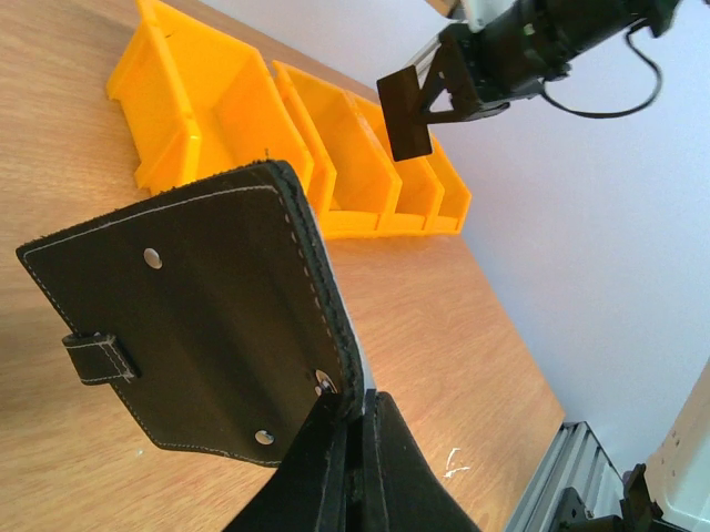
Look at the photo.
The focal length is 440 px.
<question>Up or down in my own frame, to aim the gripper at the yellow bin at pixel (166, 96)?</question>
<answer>It's up in the gripper's frame.</answer>
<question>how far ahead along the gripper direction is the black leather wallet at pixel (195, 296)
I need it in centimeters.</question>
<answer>About 2.1 centimeters.</answer>
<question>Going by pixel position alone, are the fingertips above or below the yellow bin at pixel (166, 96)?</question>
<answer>The fingertips appear below the yellow bin at pixel (166, 96) in the camera image.</answer>
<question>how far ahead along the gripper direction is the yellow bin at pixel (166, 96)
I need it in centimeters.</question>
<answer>About 24.8 centimeters.</answer>
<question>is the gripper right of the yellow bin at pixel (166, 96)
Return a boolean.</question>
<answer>True</answer>
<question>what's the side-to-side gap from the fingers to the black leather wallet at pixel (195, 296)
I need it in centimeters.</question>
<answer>4.0 centimeters left or so.</answer>
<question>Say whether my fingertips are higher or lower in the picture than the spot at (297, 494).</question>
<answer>The fingertips are higher in the picture.</answer>
